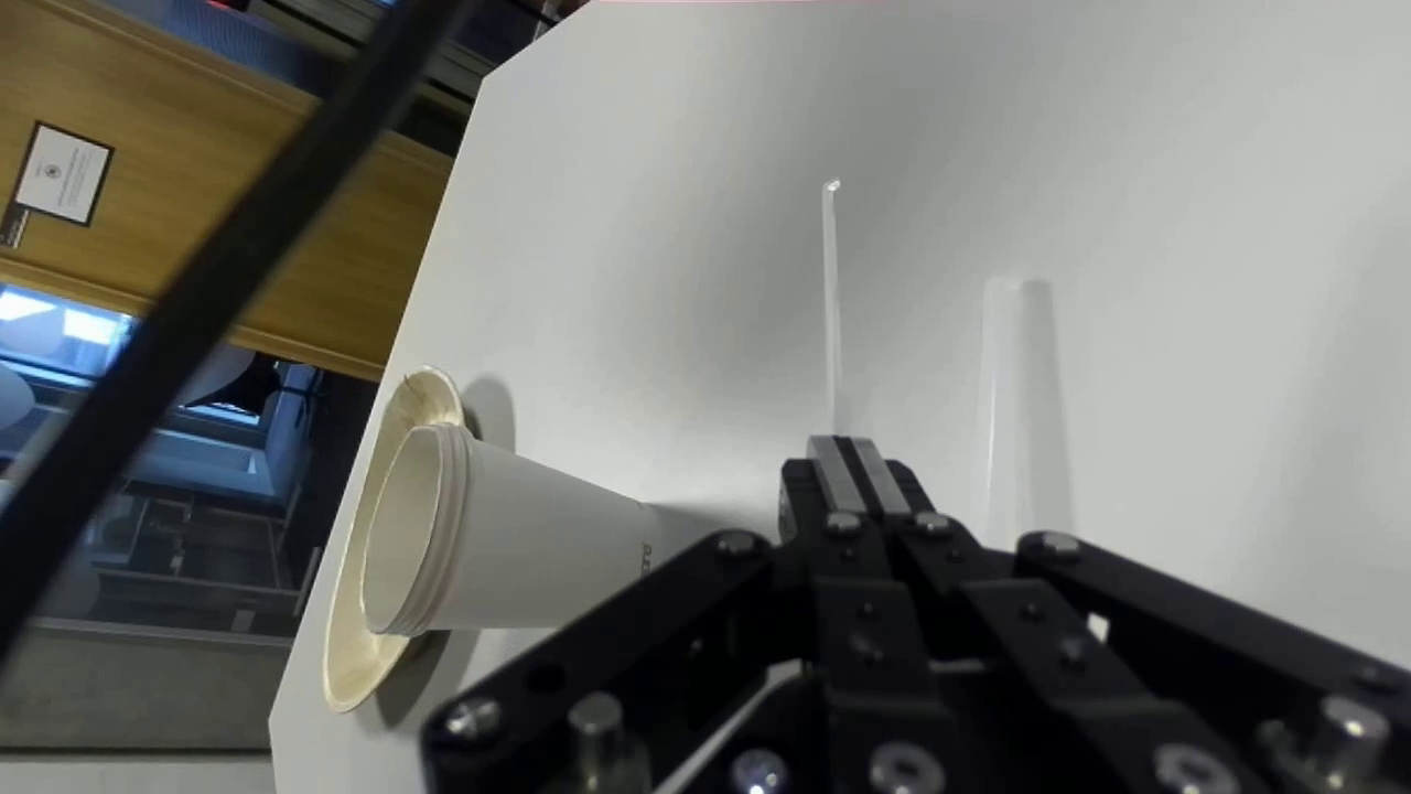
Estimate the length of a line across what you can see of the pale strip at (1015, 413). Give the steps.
Actual span ≈ 2.2 cm
Opposite edges: (978, 413), (1064, 413)
Span in the image = 1064 - 978 = 86 px
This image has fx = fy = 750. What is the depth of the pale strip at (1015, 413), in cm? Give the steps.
Depth = focal length × actual span / span in the image = 750 × 2.2 / 86 = 19.2 cm
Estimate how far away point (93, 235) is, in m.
2.75
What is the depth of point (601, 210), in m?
0.47
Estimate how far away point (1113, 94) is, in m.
0.20
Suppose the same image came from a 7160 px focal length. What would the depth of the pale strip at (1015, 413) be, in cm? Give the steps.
Depth = focal length × actual span / span in the image = 7160 × 2.2 / 86 = 183.2 cm
